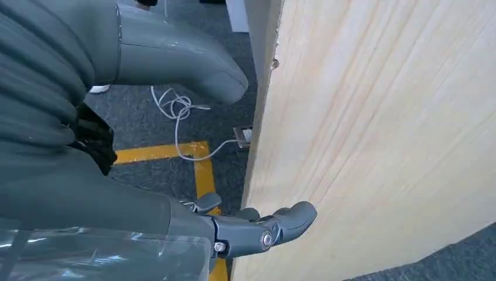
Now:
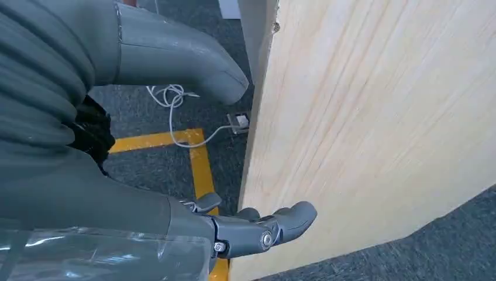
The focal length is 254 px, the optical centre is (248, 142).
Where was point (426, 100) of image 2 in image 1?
[437, 133]
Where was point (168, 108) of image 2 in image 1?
[175, 120]
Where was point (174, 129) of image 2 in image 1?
[179, 142]
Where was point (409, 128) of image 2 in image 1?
[419, 160]
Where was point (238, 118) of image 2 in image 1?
[244, 132]
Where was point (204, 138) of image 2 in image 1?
[209, 151]
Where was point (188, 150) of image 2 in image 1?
[193, 163]
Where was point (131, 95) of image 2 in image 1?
[139, 106]
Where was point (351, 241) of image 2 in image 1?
[357, 266]
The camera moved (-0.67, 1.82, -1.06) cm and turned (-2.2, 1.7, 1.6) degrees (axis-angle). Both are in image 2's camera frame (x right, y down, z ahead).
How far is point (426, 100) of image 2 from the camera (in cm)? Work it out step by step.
In image 1: (437, 133)
Lens distortion: small
With the camera's turn undone = (437, 133) rotated by (2.2, -1.7, -1.6) degrees = (426, 118)
Parallax in y = 118 − 100 = 18 px
Pixels from centre = 118 − 142 = -24 px
Depth = (focal length × move down − pixels from centre × move ahead) / parallax = (254 × 1.82 − (-24) × (-1.06)) / 18 = (462.28 − 25.44) / 18 = 436.84 / 18 = 24.3 cm
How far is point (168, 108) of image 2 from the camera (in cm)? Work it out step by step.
In image 1: (175, 120)
Lens distortion: small
With the camera's turn undone = (175, 120) rotated by (2.2, -1.7, -1.6) degrees = (166, 112)
Parallax in y = 112 − 108 = 4 px, too small to triangulate
Depth by eye ≈ 103.1 cm
